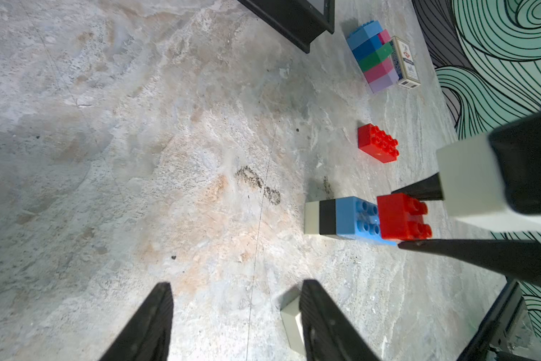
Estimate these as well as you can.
For the blue brick at (x=370, y=28) to be kept by the crop, which half of the frame should be trimmed off, right or left? Format: JSON

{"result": "left"}

Which thirds line could the blue brick at (x=370, y=28) reach without crossing the centre of the frame: right or left? Format: JSON

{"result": "right"}

Seen from the camera, would moving leftward make the gripper's sideways miss of the many-coloured brick block at (x=402, y=210) worse? Format: JSON

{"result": "yes"}

If they were matching objects, which would take up fewer pixels in this wrist-camera shot, the blue brick at (x=370, y=28) or the many-coloured brick block at (x=402, y=210)? Format: JSON

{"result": "the blue brick"}

In a camera frame with z pointing forward, is the z-offset from the blue brick at (x=370, y=28) to the many-coloured brick block at (x=402, y=210) negative or positive? Format: JSON

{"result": "negative"}

